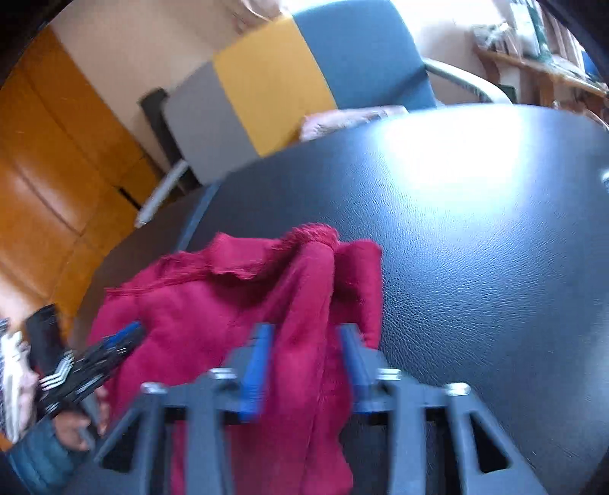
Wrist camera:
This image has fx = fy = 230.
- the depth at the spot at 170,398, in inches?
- 2.4 inches
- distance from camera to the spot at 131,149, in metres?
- 1.089 metres
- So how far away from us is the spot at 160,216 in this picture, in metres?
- 0.534 metres
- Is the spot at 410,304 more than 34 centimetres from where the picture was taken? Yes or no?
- no
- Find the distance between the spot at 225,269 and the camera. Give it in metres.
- 0.217 metres
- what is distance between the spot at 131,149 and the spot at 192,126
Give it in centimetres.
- 70.0 centimetres
